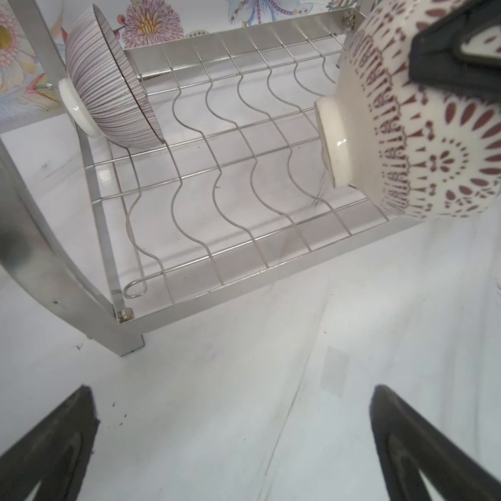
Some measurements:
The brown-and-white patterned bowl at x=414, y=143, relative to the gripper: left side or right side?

right

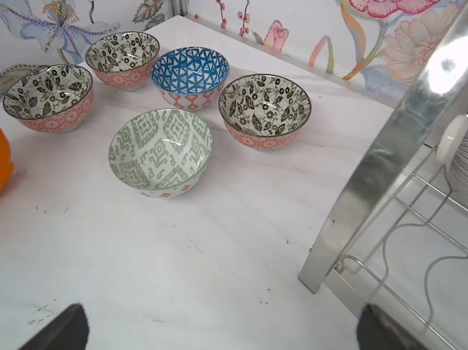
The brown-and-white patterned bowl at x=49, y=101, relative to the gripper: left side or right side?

left

